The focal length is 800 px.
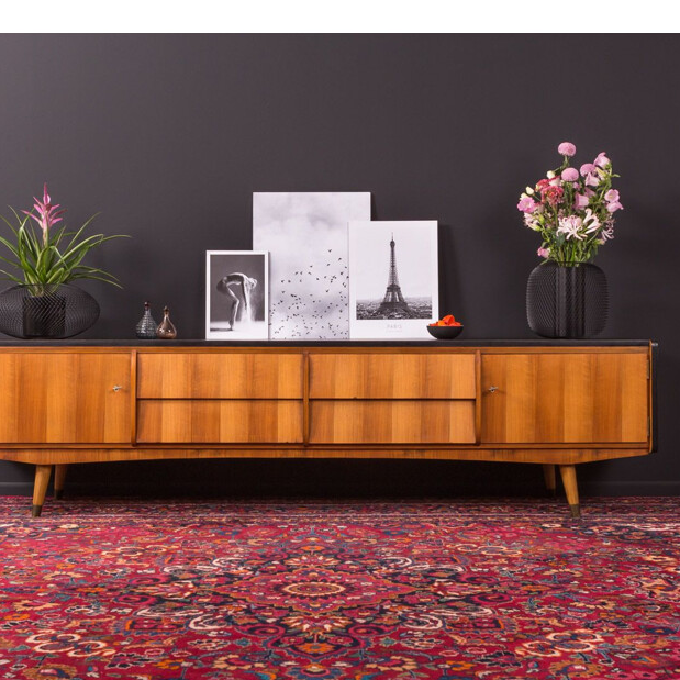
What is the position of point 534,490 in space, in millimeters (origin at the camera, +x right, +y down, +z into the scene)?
(912, 707, 3802)

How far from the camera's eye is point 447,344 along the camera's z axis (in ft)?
10.8

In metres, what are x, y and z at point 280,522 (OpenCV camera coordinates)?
(-0.24, 0.73, 3.18)

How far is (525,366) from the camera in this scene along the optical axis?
3.28 m

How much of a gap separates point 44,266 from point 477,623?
2410 mm

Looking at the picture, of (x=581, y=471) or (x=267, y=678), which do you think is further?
(x=581, y=471)

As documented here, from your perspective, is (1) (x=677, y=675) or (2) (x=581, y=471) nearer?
(1) (x=677, y=675)

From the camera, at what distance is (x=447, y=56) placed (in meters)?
3.88

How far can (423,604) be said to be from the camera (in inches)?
83.1

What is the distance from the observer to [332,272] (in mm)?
3778

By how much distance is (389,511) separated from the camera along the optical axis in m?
3.41

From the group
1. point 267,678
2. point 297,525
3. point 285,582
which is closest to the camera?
point 267,678

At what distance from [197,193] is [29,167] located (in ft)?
2.65

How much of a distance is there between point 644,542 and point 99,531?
2.00 meters

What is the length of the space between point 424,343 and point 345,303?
24.9 inches

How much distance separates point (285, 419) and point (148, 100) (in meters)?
1.71

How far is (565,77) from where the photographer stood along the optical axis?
389 cm

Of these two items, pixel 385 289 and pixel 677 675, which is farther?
pixel 385 289

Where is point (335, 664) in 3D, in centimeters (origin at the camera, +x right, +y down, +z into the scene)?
(-1, 69, 169)

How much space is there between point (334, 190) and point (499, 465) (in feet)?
4.95

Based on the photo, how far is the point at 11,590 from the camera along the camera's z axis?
2207mm

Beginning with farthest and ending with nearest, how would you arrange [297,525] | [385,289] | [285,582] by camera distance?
[385,289] → [297,525] → [285,582]

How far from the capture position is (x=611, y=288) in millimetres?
3842
